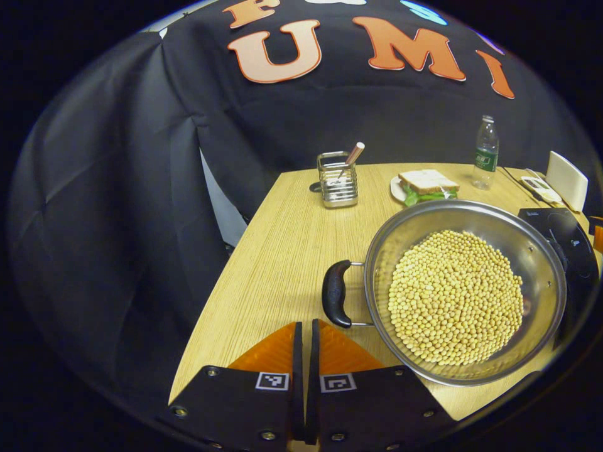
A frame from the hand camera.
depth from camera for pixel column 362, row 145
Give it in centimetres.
Roughly 30.2 centimeters
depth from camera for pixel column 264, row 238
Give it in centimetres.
Roughly 32.3 centimeters
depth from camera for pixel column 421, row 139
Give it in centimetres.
Roughly 55.5 centimeters
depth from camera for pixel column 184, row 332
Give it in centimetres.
Roughly 57.1 centimeters
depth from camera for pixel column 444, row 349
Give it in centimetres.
Roughly 11.5 centimeters
